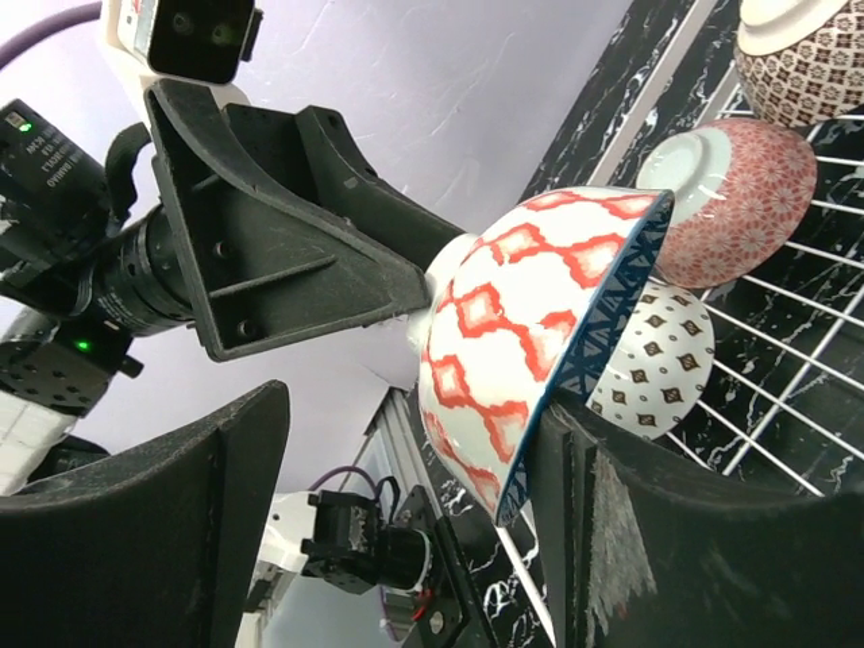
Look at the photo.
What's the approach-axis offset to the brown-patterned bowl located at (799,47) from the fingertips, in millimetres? About 224 mm, forward only.
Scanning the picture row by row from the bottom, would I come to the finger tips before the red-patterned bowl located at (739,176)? Yes.
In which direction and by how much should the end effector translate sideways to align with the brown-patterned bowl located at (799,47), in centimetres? Something like 21.8 cm to the right.
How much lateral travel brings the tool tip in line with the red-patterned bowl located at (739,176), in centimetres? 18.7 cm to the right or so.
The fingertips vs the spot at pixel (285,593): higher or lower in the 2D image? The fingertips are higher in the 2D image.
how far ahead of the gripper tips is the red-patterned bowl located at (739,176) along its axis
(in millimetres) 175 mm.
